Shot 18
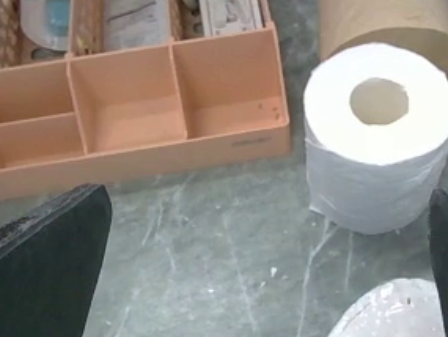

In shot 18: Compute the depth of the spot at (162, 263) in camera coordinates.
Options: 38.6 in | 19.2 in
19.2 in
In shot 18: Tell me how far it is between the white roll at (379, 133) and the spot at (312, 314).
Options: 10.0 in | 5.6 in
5.6 in
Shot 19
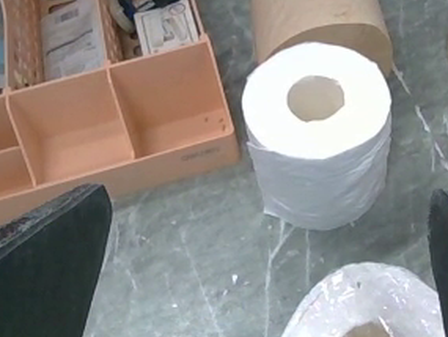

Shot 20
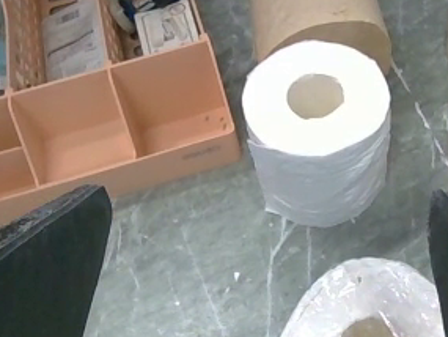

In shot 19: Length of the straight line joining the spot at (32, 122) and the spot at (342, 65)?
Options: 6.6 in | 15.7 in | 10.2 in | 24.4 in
10.2 in
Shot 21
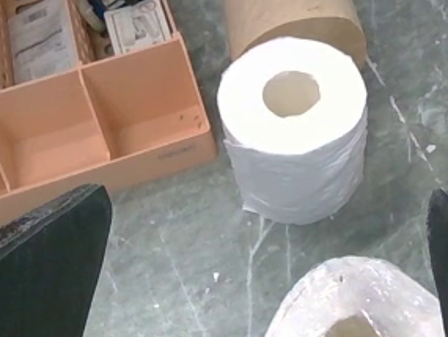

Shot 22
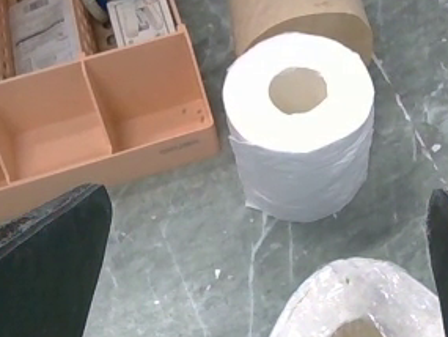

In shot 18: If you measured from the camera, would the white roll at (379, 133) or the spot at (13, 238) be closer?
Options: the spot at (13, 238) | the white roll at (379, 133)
the spot at (13, 238)
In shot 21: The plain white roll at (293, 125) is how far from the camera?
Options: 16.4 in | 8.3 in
16.4 in
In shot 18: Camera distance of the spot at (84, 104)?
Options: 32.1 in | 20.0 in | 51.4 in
20.0 in
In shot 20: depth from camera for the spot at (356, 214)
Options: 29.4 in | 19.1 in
19.1 in
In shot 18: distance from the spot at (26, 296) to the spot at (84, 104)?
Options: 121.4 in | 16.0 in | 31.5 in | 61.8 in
16.0 in
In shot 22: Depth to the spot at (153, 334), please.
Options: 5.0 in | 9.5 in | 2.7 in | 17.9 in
17.9 in
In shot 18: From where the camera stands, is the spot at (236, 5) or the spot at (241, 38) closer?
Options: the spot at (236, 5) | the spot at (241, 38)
the spot at (241, 38)
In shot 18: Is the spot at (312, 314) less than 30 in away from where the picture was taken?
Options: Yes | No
Yes
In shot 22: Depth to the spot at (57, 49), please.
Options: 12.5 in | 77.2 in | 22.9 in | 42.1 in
22.9 in
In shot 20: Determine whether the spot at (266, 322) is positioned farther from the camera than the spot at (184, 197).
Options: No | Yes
No
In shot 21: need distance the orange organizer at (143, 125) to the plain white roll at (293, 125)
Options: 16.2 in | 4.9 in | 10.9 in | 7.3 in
7.3 in
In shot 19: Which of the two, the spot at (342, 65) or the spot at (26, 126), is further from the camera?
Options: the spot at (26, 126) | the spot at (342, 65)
the spot at (26, 126)
